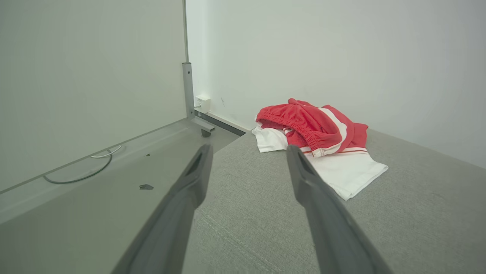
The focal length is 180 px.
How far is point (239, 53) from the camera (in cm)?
86.8
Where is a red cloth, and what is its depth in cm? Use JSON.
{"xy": [329, 136], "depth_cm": 31.8}
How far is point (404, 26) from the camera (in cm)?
52.2
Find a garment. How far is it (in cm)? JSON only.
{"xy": [304, 126], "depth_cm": 37.2}
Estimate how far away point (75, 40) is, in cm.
55.7
